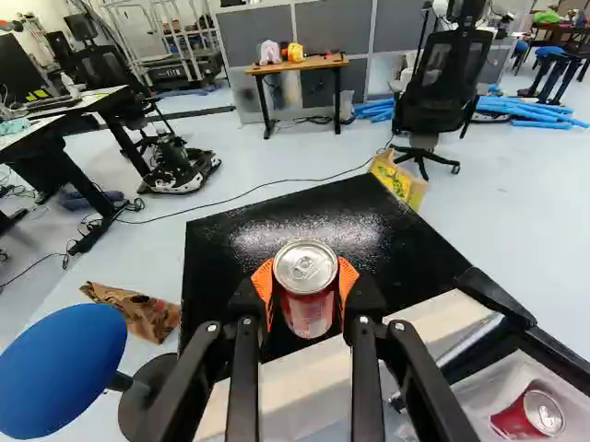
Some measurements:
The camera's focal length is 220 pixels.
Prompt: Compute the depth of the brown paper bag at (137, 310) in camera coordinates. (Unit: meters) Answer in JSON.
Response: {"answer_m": 0.94}

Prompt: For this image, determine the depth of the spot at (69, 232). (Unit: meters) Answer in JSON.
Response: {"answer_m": 1.77}

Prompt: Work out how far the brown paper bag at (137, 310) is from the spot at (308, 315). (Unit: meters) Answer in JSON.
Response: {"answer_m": 1.07}

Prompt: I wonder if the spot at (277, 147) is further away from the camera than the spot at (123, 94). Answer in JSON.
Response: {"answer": true}

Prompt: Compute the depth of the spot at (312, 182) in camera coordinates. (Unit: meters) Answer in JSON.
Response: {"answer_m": 1.97}

